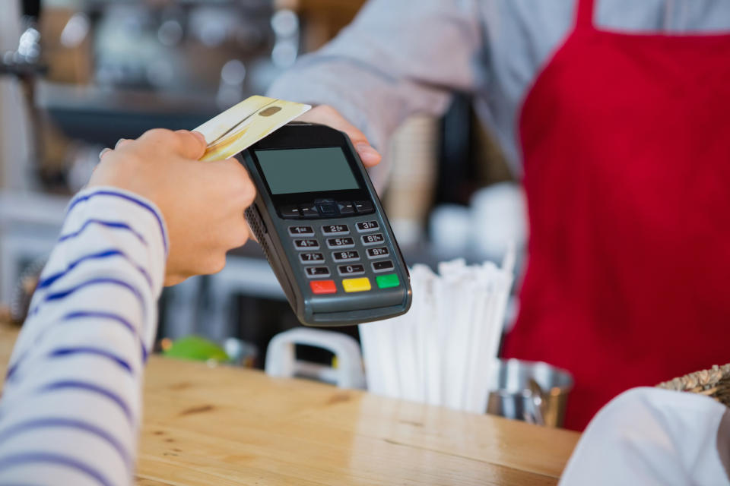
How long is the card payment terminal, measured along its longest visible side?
Roughly 5.9 in
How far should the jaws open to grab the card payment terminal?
Roughly 3.5 in
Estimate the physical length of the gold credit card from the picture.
Roughly 3.4 in
